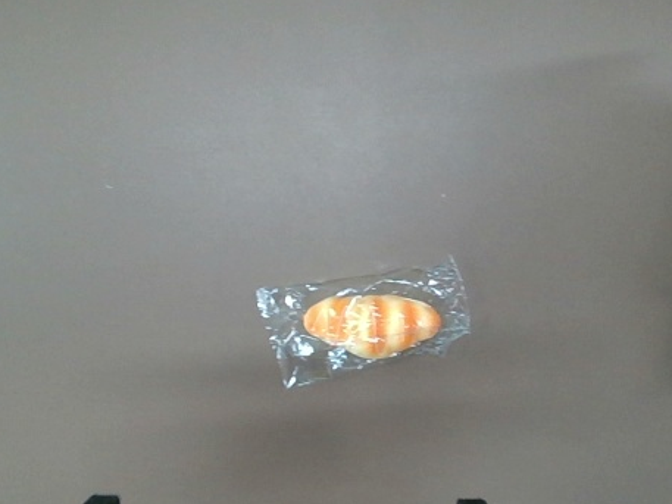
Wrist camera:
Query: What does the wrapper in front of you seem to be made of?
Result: It seems to be made of thin, clear plastic.
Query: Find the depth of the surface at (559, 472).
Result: Roughly 58.9 cm.
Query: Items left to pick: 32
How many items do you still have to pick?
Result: 32 items
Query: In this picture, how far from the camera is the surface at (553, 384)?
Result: Roughly 58.6 cm.
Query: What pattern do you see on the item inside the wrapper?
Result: Orange and cream stripes
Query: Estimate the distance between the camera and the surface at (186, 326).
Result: Roughly 58.2 cm.
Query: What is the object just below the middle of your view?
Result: It is a small croissant-shaped item in a clear wrapper.
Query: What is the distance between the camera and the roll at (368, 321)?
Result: Roughly 56.2 cm.
